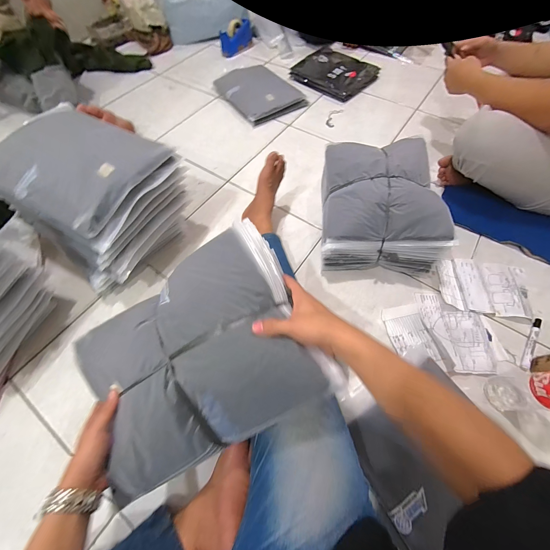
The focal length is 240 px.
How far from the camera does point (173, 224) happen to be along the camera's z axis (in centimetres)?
69.2

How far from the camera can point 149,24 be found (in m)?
1.107

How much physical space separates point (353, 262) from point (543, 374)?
40.1 cm

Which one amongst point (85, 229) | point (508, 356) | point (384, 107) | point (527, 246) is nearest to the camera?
point (85, 229)

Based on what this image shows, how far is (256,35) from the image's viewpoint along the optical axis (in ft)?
4.014

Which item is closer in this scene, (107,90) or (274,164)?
(274,164)

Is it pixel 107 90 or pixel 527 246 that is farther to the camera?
pixel 107 90

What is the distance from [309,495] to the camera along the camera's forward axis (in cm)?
34.8

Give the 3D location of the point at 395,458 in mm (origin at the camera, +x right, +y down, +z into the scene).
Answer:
(229, 351, 458)

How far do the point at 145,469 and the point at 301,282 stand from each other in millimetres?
488

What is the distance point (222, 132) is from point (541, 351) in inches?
47.02

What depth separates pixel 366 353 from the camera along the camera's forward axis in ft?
0.961

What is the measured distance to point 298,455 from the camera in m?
0.372

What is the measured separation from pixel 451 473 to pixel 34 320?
32.18 inches

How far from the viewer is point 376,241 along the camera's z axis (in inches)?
22.85

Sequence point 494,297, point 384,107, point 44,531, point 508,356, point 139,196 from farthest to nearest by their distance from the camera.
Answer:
point 384,107 → point 494,297 → point 508,356 → point 139,196 → point 44,531

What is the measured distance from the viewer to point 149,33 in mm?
1125

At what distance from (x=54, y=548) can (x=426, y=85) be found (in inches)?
64.44

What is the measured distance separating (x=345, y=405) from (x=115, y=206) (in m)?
0.646

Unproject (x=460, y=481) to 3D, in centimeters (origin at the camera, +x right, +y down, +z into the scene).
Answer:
(18.6, 20.6, 24.0)

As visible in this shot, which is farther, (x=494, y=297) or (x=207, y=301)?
(x=494, y=297)

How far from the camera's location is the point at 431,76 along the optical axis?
41.29 inches

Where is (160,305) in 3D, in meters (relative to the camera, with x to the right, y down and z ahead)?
(-0.181, 0.048, 0.378)
